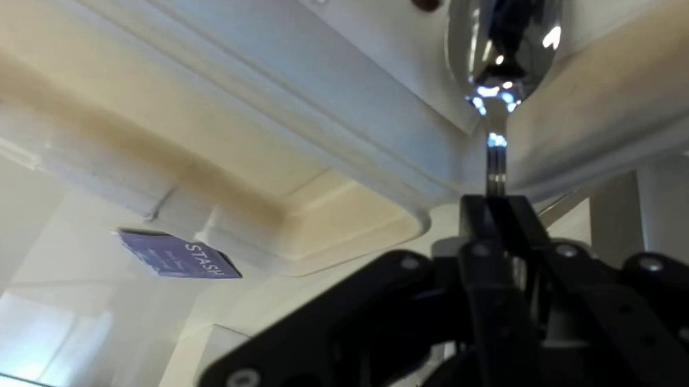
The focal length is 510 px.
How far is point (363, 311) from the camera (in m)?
0.102
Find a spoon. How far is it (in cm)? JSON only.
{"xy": [504, 32], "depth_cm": 15.4}
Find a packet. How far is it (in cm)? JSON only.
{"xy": [179, 255], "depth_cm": 38.8}
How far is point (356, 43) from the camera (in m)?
0.190
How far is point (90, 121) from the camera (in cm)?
27.2
